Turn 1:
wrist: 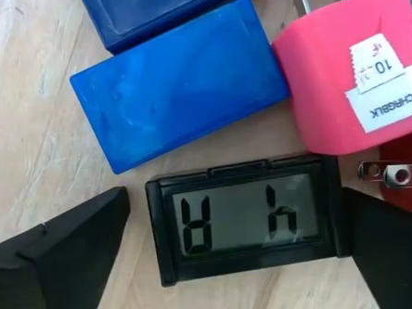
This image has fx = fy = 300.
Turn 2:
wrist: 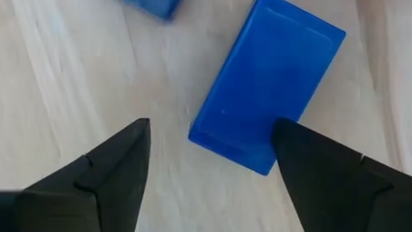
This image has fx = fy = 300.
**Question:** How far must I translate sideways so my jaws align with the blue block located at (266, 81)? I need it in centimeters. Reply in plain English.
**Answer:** The lateral move that lines the hand up with the blue block located at (266, 81) is 1.7 cm to the right.

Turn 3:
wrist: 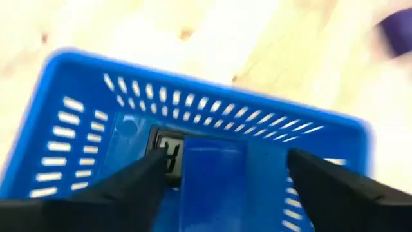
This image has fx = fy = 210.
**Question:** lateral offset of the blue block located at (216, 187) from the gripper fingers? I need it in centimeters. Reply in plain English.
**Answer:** The left/right displacement of the blue block located at (216, 187) relative to the tool tip is 0.4 cm to the left.

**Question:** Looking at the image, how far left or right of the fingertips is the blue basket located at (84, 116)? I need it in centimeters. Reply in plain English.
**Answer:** The side offset from the fingertips to the blue basket located at (84, 116) works out to 7.9 cm to the left.

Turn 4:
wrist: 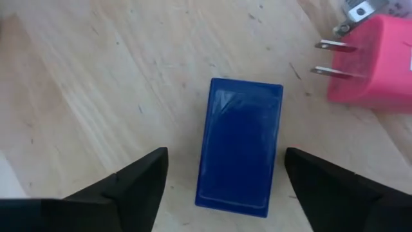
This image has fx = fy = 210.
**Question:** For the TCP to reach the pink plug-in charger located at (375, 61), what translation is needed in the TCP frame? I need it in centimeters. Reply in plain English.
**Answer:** I can touch the pink plug-in charger located at (375, 61) with my fingertips by moving 5.2 cm to the right, 4.9 cm up and 1.8 cm back.

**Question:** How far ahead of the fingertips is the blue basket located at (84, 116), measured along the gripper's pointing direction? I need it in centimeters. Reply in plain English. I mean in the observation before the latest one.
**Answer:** The remaining forward travel before the fingers are even with the blue basket located at (84, 116) is 1.2 cm.

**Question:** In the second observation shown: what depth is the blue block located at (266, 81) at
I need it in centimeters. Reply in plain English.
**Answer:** The camera depth at the blue block located at (266, 81) is 9.8 cm.

